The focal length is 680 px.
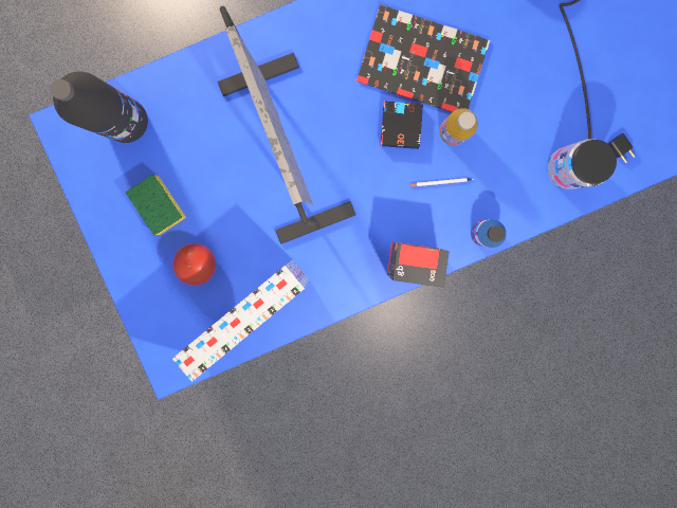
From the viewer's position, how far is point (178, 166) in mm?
1352

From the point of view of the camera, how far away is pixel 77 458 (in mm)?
2108

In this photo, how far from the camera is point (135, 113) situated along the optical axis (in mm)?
1269

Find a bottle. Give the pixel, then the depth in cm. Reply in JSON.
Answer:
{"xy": [458, 127], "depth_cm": 122.5}

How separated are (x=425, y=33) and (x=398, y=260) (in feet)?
1.530

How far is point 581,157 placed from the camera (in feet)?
3.937

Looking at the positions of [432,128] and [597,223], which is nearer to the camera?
[432,128]

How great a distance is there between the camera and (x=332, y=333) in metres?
2.089

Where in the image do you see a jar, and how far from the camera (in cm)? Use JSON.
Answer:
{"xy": [582, 164], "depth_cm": 120.1}

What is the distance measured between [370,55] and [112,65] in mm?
1049

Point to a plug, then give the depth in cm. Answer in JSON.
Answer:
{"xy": [621, 146], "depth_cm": 132.4}

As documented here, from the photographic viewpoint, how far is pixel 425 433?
2.102 meters

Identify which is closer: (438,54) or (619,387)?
(438,54)

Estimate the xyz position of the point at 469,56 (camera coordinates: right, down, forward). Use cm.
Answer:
(25.8, -38.9, 133.1)

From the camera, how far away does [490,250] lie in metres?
1.358

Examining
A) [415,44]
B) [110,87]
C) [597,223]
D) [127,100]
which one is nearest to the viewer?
[110,87]

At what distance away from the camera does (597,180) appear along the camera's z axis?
120.2 cm

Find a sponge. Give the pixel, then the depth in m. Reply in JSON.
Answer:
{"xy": [156, 204], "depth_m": 1.317}

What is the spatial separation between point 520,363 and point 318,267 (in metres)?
1.000

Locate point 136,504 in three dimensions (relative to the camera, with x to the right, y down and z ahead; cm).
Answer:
(-62.0, 77.1, 211.4)

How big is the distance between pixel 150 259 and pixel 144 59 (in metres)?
0.936
